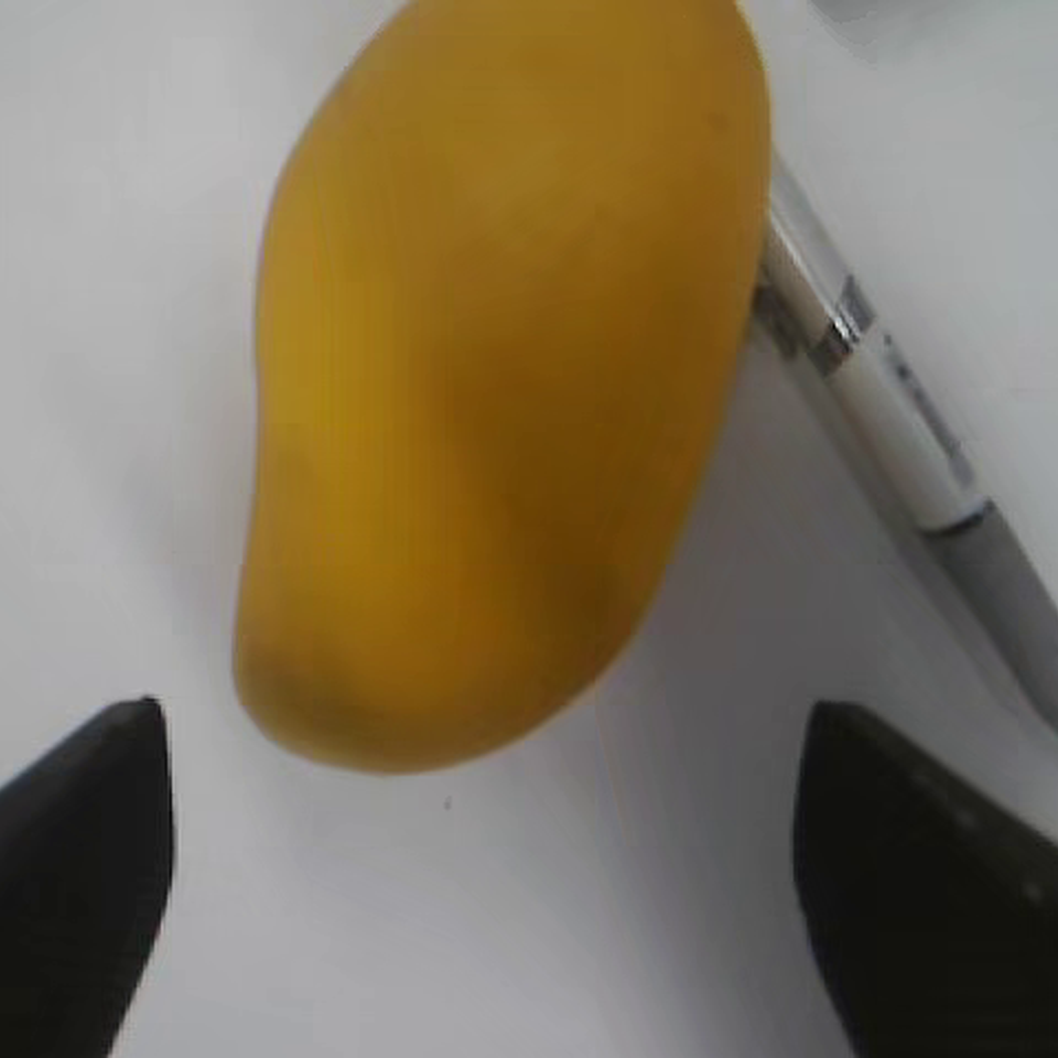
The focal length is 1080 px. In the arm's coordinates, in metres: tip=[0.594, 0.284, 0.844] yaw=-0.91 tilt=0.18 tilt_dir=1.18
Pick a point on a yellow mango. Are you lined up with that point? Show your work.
Yellow mango: at (514, 232)
Where the gripper would land: (485, 707)
Error right in the image ≈ 0.003 m
Error up in the image ≈ 0.059 m
Image right, in the arm's axes = (cos(yaw), sin(yaw)) = (cos(-0.91), sin(-0.91)) = (0.614, -0.790)
Image up, in the arm's axes = (-sin(yaw), cos(yaw)) = (0.790, 0.614)
Move = error right · image right + error up · image up = 0.003 · (0.614, -0.790) + 0.059 · (0.790, 0.614) = (0.048, 0.034) m
Target = tip + move = (0.594, 0.284) + (0.048, 0.034) = (0.642, 0.318) m
Length of the move = √(0.048² + 0.034²) = 0.059 m
Lined up (within 0.02 m)? 0.059 ≥ 0.02, so no
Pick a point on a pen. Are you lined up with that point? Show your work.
Pen: at (814, 307)
Where the gripper would land: (485, 707)
Error right in the image ≈ 0.047 m
Error up in the image ≈ 0.049 m
Image right, in the arm's axes = (cos(yaw), sin(yaw)) = (cos(-0.91), sin(-0.91)) = (0.614, -0.790)
Image up, in the arm's axes = (-sin(yaw), cos(yaw)) = (0.790, 0.614)
Move = error right · image right + error up · image up = 0.047 · (0.614, -0.790) + 0.049 · (0.790, 0.614) = (0.068, -0.007) m
Target = tip + move = (0.594, 0.284) + (0.068, -0.007) = (0.662, 0.277) m
Length of the move = √(0.068² + (-0.007)²) = 0.068 m
Lined up (within 0.02 m)? 0.068 ≥ 0.02, so no
